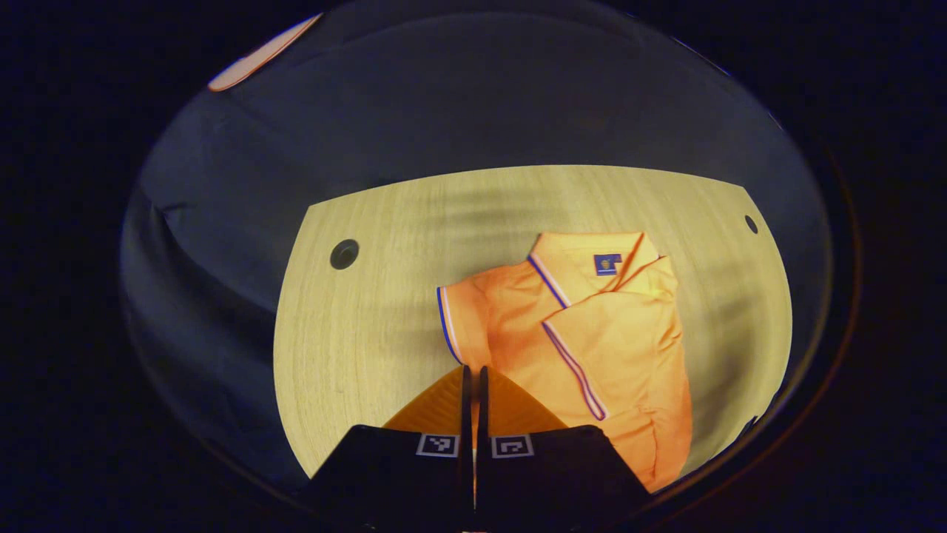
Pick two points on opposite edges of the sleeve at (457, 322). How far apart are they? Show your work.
Real size ≈ 3.2 cm
Edges: (441, 323), (487, 322)
Size in the image = √((487 − 441)² + (323 − 322)²) = 46 px
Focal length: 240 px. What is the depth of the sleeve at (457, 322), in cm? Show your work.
Distance from the camera = focal length × real size / size in the image = 240 × 3.2 / 46 = 16.7 cm
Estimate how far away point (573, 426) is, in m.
0.202
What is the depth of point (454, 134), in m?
0.299
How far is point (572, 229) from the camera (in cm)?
31.3
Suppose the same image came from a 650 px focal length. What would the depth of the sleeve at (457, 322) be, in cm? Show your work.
Distance from the camera = focal length × real size / size in the image = 650 × 3.2 / 46 = 45.2 cm
